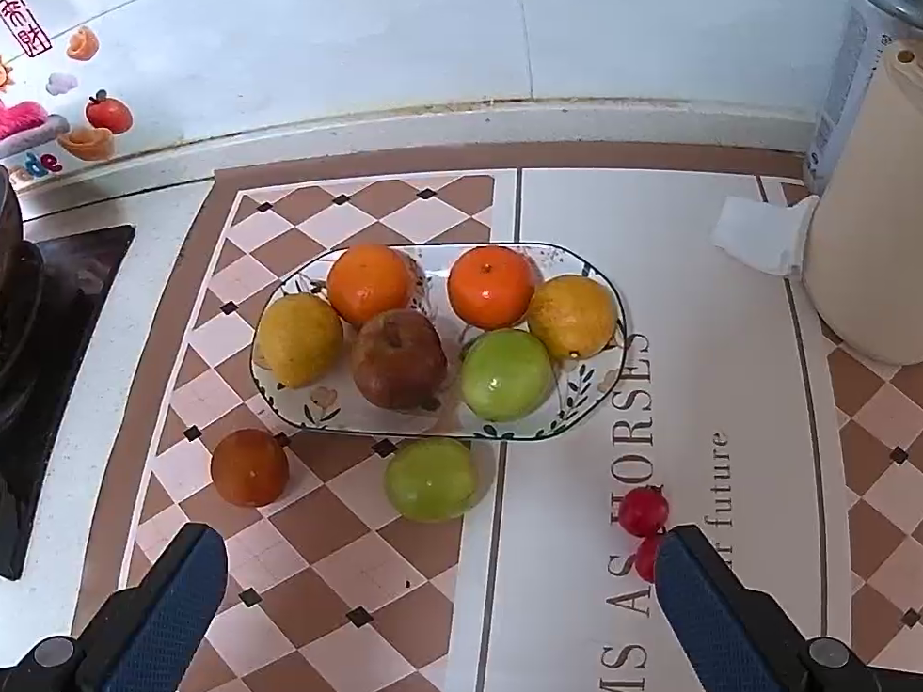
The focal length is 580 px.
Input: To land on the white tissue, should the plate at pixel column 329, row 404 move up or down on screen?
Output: Up
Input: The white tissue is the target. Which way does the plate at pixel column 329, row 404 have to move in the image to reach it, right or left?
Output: Right
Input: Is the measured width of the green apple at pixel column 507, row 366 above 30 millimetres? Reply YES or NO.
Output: YES
